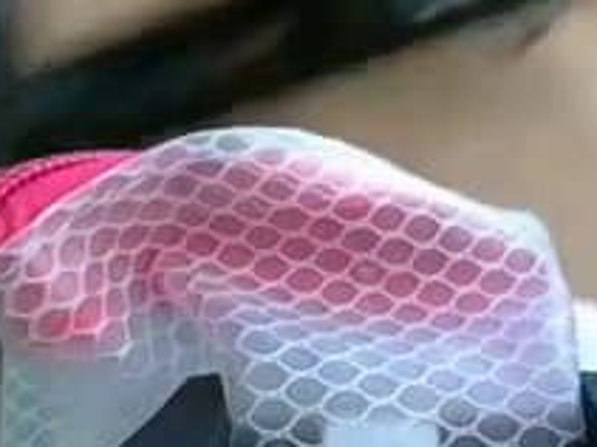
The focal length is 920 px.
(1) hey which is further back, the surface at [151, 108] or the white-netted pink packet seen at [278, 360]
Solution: The surface at [151, 108] is deeper.
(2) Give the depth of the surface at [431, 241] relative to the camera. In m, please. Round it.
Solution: About 0.11 meters from the camera.
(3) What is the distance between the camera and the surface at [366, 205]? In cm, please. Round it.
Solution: Close to 11 centimeters.
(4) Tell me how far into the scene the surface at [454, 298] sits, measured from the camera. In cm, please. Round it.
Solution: The camera is 10 centimeters from the surface at [454, 298].
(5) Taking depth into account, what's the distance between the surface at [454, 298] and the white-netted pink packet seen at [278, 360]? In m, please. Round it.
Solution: 0.02 meters or so.
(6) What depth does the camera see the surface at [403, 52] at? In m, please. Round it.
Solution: 0.48 meters.
